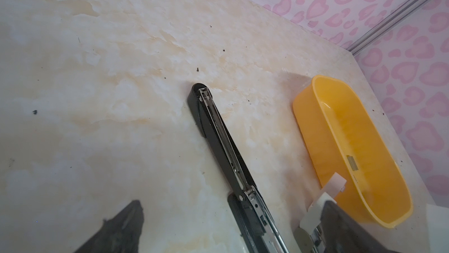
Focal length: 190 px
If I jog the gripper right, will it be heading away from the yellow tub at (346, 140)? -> No
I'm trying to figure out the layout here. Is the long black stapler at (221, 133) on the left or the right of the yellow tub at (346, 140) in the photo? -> Left
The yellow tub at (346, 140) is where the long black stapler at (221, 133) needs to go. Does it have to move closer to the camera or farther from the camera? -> Farther
